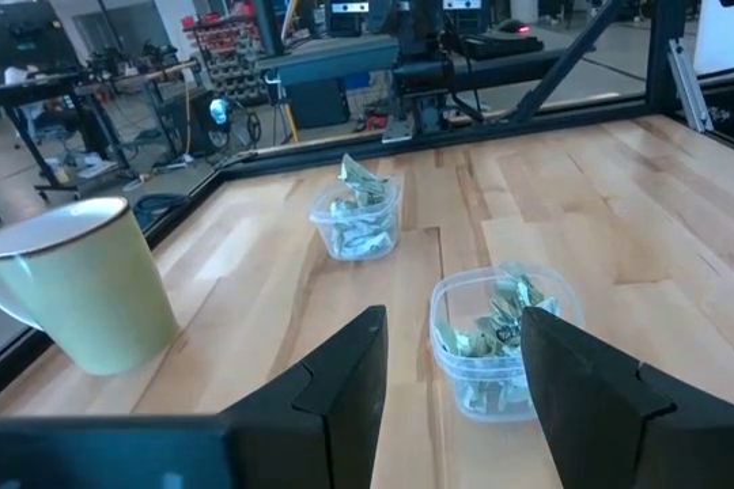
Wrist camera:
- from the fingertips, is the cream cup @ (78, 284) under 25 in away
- Yep.
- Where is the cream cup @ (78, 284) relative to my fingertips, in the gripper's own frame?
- Left by 9.0 in, down by 2.5 in and forward by 6.3 in.
